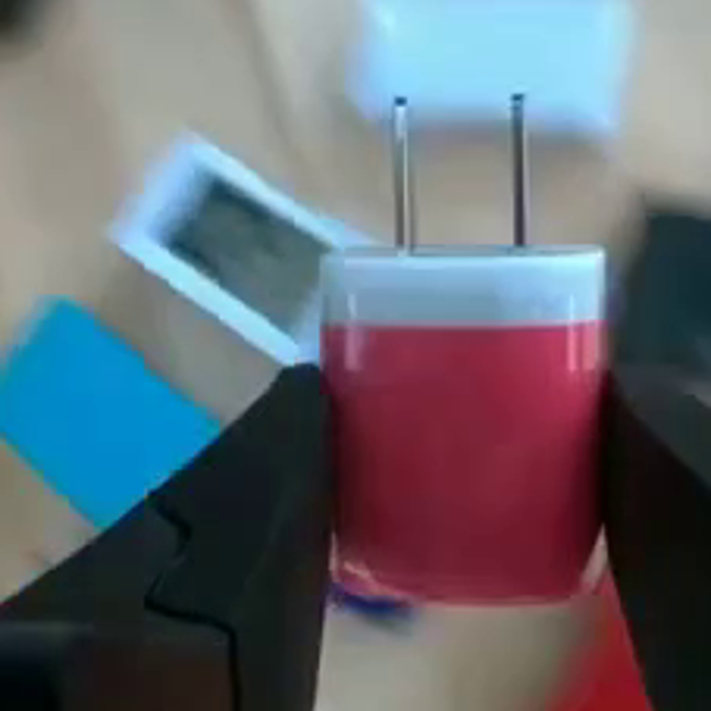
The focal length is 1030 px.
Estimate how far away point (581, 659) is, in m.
0.210
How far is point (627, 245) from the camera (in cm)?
23.5
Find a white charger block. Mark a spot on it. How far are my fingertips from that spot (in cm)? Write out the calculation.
Where the fingertips would meet: pixel (489, 424), depth ≈ 10.9 cm
White charger block: pixel (468, 39), depth ≈ 24.6 cm
Ahead = object depth − fingertip depth = 24.6 − 10.9 = 13.7 cm
Right of the fingertips ≈ 0.8 cm
Down from the fingertips ≈ -6.9 cm
Total distance = √(ahead² + right² + down²) = √(13.7² + 0.8² + (-6.9)²) = 15.4 cm
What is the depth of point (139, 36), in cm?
29.0
